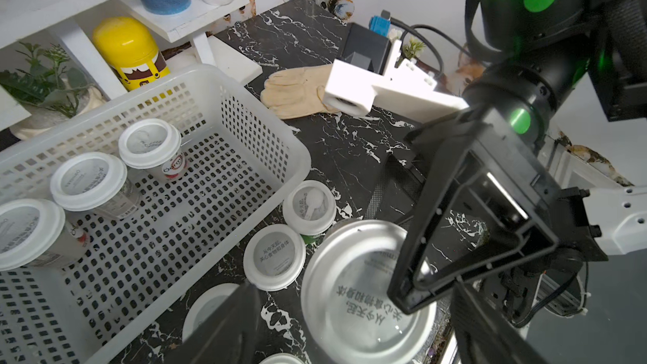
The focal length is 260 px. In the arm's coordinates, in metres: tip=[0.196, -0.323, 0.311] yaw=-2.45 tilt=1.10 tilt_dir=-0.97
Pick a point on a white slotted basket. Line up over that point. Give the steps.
White slotted basket: pixel (70, 316)
Spot straight below the gripper: (342, 312)
Gap right in the picture ≈ -0.288 m
Gap up in the picture ≈ 0.015 m
Picture right, in the arm's axes = (cos(yaw), sin(yaw)) = (cos(-2.45), sin(-2.45)) = (-0.770, -0.638)
Picture up, in the arm's axes = (-sin(yaw), cos(yaw)) = (0.638, -0.770)
Move = gap right · picture right + gap up · picture up = -0.288 · (-0.770, -0.638) + 0.015 · (0.638, -0.770) = (0.231, 0.172) m
Goal = tip + move = (0.196, -0.323) + (0.231, 0.172) = (0.427, -0.151) m
Length of the move = √(0.231² + 0.172²) = 0.288 m
Lined up to begin with (within 0.02 m)? 0.288 ≥ 0.02, so no
